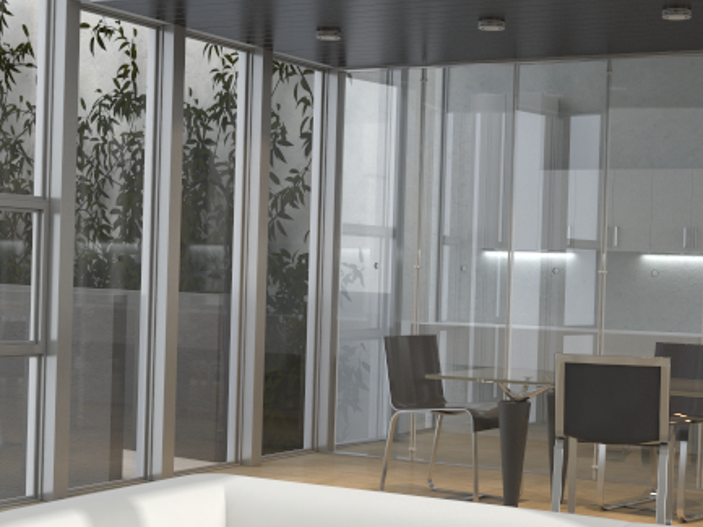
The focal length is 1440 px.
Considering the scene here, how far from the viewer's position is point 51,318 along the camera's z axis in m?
7.77

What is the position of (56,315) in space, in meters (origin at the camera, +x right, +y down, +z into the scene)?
(-1.57, 0.28, 7.76)

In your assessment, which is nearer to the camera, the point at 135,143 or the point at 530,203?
the point at 135,143

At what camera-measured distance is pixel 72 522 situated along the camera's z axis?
3338mm

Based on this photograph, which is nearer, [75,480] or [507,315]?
[75,480]

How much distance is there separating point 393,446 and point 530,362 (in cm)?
117

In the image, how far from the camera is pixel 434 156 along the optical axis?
9.69 m

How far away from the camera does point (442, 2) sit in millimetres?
7508

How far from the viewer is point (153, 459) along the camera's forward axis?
8562 millimetres

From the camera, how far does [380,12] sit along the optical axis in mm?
7857

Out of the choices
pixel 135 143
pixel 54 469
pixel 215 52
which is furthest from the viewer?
pixel 215 52

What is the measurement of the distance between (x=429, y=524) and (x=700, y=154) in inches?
229

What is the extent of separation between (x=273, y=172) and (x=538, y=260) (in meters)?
1.86

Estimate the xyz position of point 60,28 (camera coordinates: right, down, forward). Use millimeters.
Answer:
(-1540, -1250, 7774)

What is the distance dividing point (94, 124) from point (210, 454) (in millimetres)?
2281

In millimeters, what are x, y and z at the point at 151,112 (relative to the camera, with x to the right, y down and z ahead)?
(-1171, -887, 8563)

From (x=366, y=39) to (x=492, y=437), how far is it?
273 cm

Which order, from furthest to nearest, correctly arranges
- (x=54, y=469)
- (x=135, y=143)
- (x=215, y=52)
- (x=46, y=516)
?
(x=215, y=52) > (x=135, y=143) > (x=54, y=469) > (x=46, y=516)

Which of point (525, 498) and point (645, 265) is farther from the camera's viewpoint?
point (645, 265)

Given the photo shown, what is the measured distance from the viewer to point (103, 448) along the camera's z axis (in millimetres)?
8252

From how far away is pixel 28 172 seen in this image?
7702 millimetres

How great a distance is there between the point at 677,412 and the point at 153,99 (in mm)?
3561

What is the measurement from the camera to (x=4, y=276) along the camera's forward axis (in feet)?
24.8
